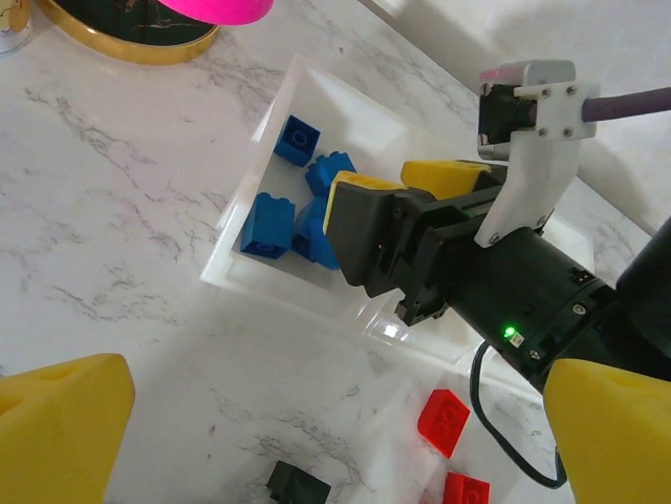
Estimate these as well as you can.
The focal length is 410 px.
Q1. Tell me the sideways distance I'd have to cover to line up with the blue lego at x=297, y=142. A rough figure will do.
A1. 4 centimetres left

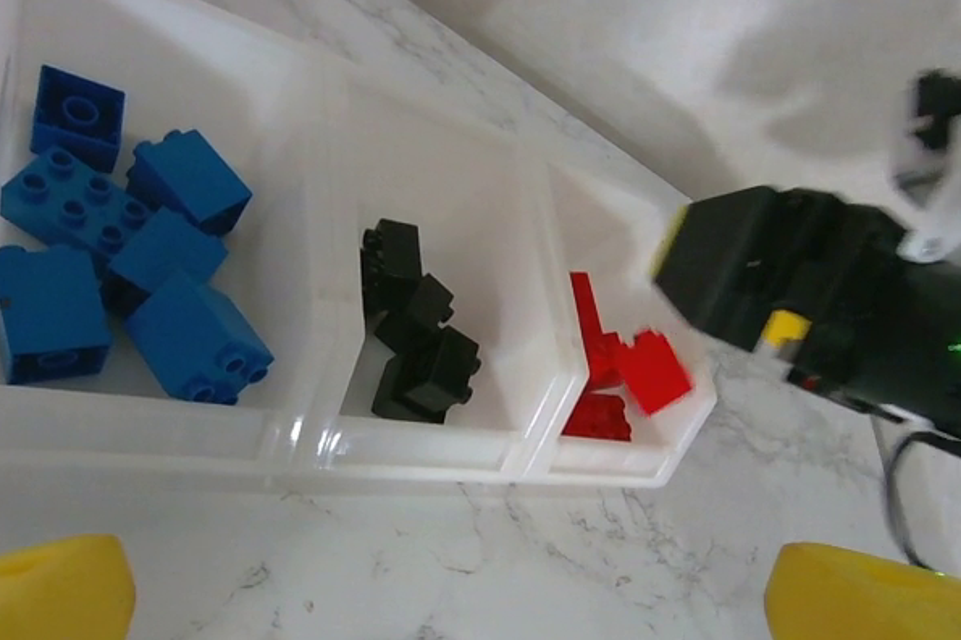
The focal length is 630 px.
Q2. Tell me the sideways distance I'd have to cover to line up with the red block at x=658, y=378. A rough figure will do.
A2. 12 centimetres right

